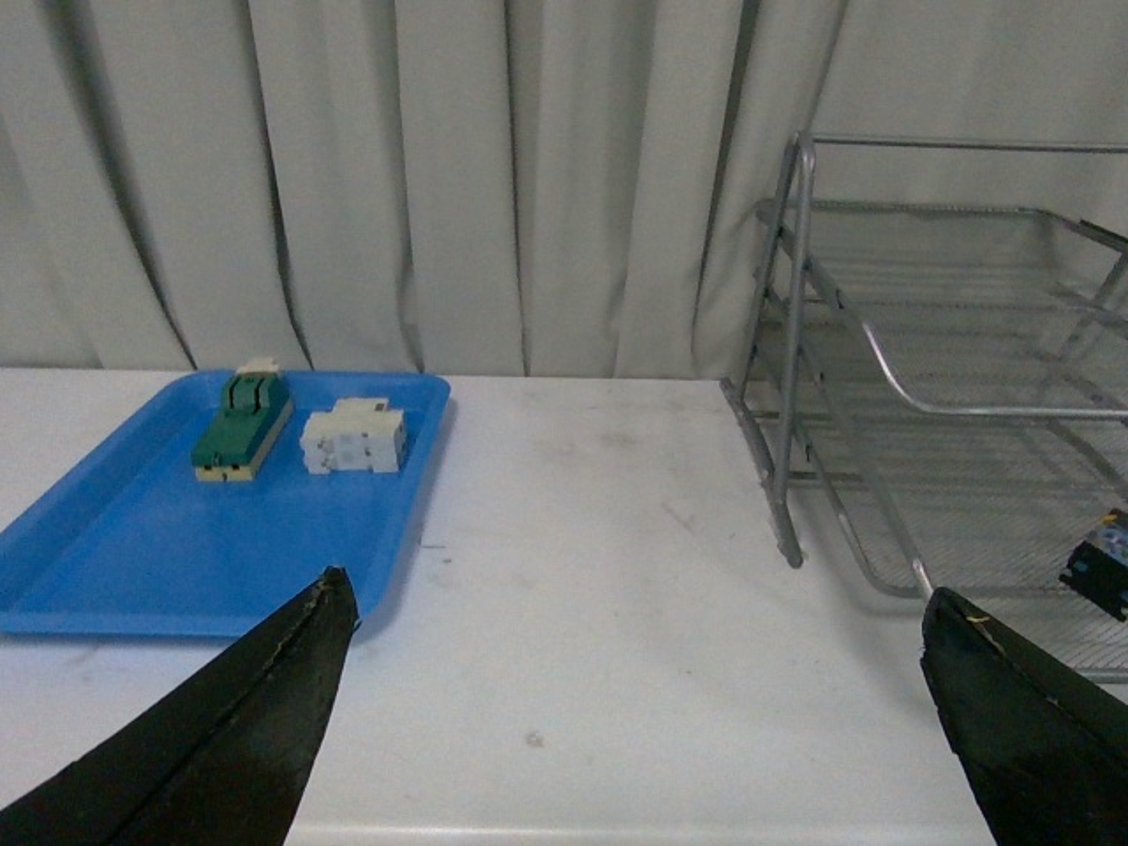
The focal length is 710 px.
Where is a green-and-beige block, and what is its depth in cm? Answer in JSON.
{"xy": [240, 423], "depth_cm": 58.9}
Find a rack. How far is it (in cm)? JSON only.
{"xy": [785, 353], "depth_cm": 51.0}
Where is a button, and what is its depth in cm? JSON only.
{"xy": [1104, 564], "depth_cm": 34.9}
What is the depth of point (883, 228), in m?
0.638
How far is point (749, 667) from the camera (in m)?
0.418
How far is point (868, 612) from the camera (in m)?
0.458
